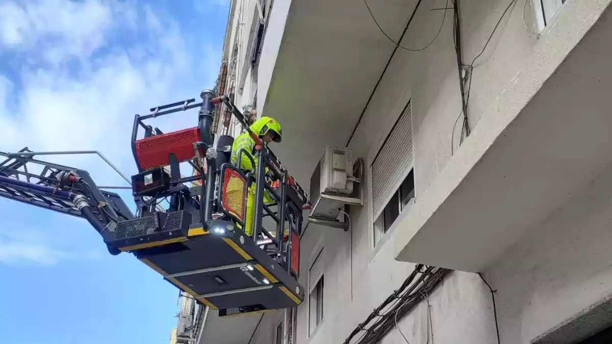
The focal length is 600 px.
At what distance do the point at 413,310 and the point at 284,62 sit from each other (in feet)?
10.3

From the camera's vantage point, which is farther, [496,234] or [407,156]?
[407,156]

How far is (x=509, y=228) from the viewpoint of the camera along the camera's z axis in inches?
136

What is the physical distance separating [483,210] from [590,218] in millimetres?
537

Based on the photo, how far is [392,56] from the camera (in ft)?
21.3

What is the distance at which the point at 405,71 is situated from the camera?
619 cm

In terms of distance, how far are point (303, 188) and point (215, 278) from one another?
351 cm

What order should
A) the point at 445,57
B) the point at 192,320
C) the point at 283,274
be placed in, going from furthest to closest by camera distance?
the point at 192,320
the point at 283,274
the point at 445,57

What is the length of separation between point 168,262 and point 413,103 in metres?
2.84

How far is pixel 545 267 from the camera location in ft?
10.9

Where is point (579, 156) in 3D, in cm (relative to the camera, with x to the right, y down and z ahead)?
(131, -8, 286)

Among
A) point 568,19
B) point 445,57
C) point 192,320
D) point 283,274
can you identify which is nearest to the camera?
point 568,19

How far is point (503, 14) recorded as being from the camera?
4230mm

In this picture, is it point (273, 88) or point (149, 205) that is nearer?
point (149, 205)

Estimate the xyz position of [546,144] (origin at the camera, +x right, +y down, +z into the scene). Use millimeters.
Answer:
(1128, -127, 2795)

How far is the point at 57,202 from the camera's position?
44.6 ft

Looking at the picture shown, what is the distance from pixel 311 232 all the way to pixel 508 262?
6187 mm

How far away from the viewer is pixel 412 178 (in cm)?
585

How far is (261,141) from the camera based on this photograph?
641 centimetres

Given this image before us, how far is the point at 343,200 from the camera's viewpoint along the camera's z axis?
23.3ft

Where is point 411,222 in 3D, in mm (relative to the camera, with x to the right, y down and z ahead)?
(638, 306, 3607)

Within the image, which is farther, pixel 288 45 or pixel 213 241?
pixel 288 45

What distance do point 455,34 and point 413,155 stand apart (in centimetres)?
122
